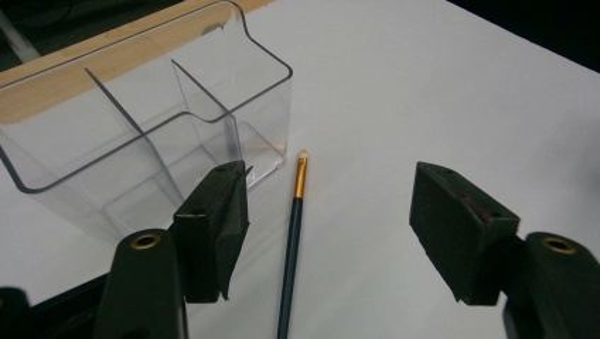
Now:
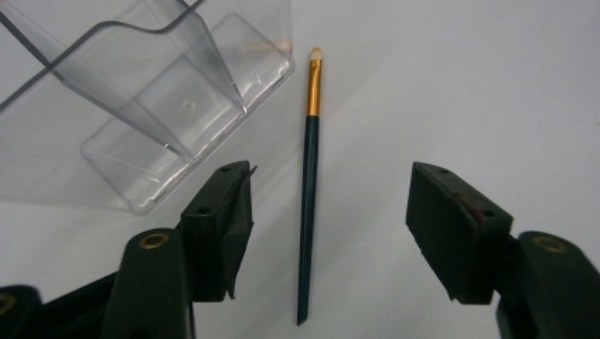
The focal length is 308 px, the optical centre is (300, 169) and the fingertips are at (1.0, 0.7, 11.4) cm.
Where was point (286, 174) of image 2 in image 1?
[273, 242]
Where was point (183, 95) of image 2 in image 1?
[197, 174]
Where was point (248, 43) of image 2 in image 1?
[251, 142]
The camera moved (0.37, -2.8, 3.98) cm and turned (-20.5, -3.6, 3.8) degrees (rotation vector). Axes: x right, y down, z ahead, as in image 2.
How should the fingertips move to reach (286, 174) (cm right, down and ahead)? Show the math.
Same point in image 1: (273, 242)
Lens distortion: small
Without the rotation = (273, 242) rotated by (20.5, 3.6, -3.8) degrees = (294, 131)
Parallax in y = 131 - 174 = -43 px
Pixels from centre = 131 - 169 = -38 px
Depth = (focal length * move down - pixels from centre * move ahead) / parallax = (308 * (-2.8) - (-38) * 3.98) / (-43) = (-862.4 - (-151.24)) / (-43) = -711.16 / (-43) = 16.5 cm
Right of the camera = (x - centre x) * depth / focal length = (286 - 300) * 16.5 / 308 = -0.8 cm
Down from the camera = (y - centre y) * depth / focal length = (174 - 169) * 16.5 / 308 = 0.3 cm
From the fingertips = (right, down, depth) - fingertips = (-0.8, 0.3, 16.5) - (1.0, 0.7, 11.4) = (-1.8, -0.4, 5.1) cm
Between the fingers? no
